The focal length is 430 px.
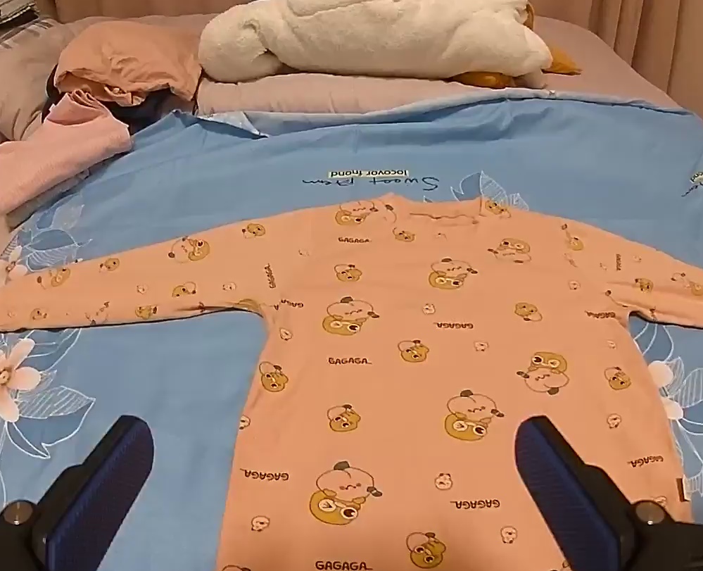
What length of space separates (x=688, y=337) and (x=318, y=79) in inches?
25.14

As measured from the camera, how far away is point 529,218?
48.2 cm

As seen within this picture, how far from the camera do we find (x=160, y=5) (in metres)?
1.140

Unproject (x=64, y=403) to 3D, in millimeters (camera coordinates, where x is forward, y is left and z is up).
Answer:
(306, 250, -101)

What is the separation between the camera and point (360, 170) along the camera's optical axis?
56.9 centimetres

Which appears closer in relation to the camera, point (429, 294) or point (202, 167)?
point (429, 294)

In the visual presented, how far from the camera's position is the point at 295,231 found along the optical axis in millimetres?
467

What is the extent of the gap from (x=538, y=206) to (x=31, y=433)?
607 millimetres

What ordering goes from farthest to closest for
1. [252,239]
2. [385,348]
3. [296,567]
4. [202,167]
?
[202,167]
[252,239]
[385,348]
[296,567]

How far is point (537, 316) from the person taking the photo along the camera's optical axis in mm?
376

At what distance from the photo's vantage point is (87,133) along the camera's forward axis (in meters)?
0.570

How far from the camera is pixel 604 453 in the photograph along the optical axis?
27.1 cm

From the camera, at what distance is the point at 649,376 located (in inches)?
12.47

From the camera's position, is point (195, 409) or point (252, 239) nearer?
point (195, 409)

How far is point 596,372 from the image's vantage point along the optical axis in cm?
32.6

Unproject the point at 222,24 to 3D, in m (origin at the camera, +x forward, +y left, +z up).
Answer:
(0.599, 0.211, 0.434)

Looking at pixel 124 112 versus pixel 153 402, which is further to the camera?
pixel 124 112

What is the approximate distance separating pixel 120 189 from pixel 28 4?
1170 mm

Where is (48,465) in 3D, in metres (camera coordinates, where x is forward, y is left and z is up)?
(0.261, 0.242, -0.142)

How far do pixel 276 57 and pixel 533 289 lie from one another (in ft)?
1.830

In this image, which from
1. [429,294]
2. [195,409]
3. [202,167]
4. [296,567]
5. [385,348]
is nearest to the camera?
[296,567]

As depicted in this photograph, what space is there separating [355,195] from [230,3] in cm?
112.6

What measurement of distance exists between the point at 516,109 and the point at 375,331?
1.487 feet
